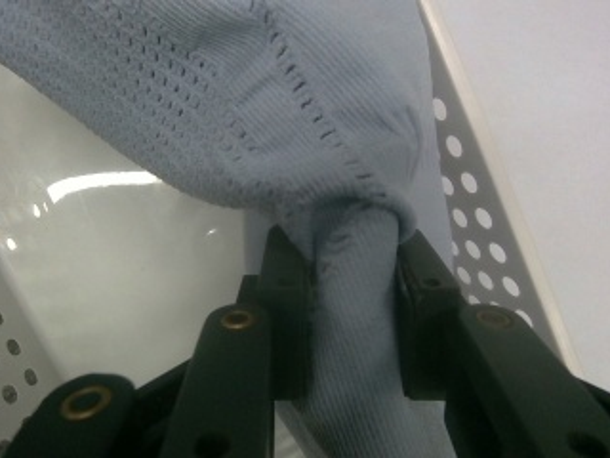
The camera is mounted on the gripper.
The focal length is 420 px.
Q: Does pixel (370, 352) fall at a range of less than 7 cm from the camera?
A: No.
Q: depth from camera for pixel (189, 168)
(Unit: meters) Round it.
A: Roughly 0.09 m from the viewpoint.
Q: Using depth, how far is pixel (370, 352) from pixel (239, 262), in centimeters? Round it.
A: Looks like 14 cm.
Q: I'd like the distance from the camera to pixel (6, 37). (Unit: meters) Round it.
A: It's roughly 0.09 m from the lens.
